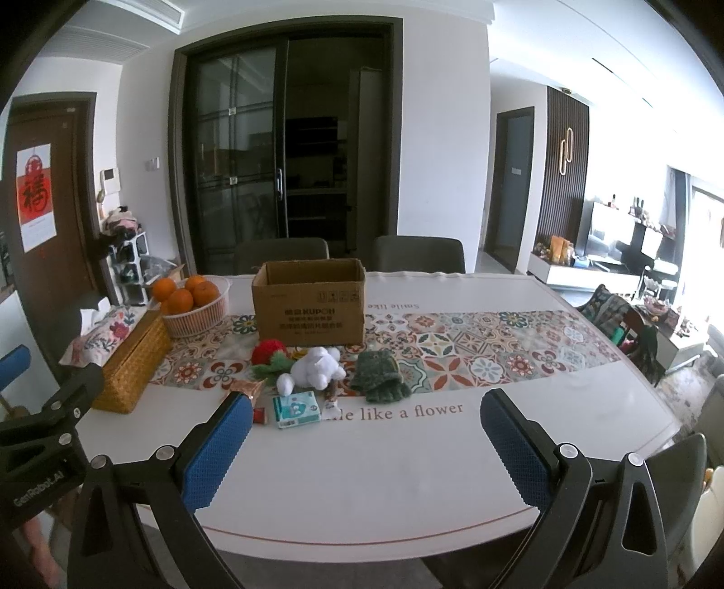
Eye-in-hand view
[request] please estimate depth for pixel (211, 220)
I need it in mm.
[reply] It's roughly 1726mm from the lens.
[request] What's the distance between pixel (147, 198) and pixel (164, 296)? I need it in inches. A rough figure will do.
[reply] About 61in apart.
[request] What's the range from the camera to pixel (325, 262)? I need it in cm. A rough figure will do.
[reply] 67cm, roughly.
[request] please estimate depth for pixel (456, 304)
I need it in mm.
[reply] Around 804mm.
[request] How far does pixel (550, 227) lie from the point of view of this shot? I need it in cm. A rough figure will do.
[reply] Somewhere near 252cm.
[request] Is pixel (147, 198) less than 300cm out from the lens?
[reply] Yes
